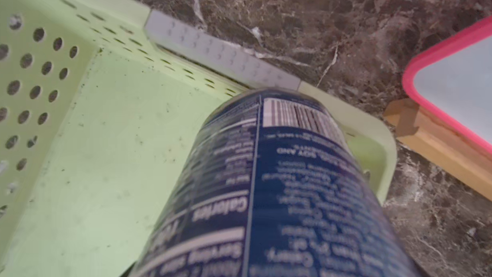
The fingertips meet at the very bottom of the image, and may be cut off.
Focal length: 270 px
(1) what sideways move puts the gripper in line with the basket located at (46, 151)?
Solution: 15.2cm to the left
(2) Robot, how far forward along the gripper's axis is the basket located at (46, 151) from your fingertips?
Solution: 9.3cm
